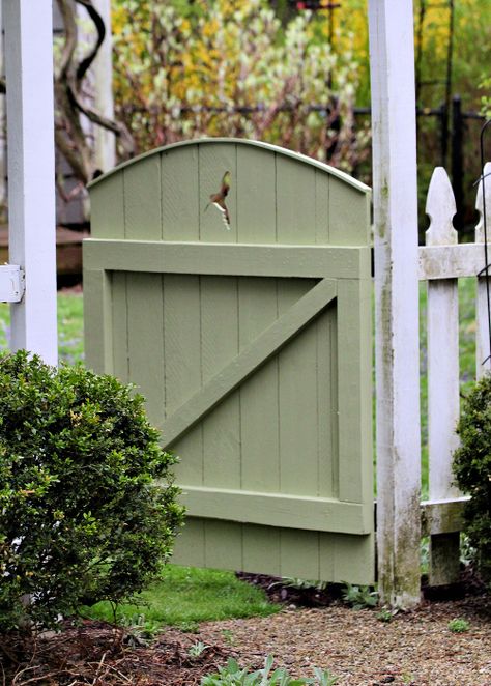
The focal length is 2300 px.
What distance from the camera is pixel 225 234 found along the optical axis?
879cm

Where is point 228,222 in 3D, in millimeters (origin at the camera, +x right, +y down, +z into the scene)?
(-65, -460, 8781)

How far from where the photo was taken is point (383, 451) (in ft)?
27.1

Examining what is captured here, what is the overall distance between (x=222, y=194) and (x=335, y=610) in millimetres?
1650

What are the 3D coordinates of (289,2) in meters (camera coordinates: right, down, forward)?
(0.62, -4.80, 32.50)

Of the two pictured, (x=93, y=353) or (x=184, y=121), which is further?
(x=184, y=121)

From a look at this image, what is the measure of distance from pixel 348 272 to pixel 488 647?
4.87 feet

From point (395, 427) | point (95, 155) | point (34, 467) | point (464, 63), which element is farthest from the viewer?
point (464, 63)

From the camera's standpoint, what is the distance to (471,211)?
2833 centimetres

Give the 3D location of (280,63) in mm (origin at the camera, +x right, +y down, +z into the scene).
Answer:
(399, -3209, 26469)

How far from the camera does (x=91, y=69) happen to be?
24828mm

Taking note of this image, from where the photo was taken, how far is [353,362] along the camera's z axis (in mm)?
8219

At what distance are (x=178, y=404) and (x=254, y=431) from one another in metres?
0.46

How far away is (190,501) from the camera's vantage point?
895 centimetres

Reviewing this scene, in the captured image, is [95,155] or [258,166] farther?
[95,155]

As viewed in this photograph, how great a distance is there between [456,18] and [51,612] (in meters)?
25.3

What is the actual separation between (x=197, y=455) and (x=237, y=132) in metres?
17.2

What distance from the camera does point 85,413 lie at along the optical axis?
6.08 metres

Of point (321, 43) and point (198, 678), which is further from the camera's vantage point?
point (321, 43)

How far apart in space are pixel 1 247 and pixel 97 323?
1279cm

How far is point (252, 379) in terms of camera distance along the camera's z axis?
8750mm

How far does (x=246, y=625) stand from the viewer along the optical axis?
8.13m

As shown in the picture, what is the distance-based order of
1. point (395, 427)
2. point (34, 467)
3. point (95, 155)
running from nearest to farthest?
point (34, 467)
point (395, 427)
point (95, 155)
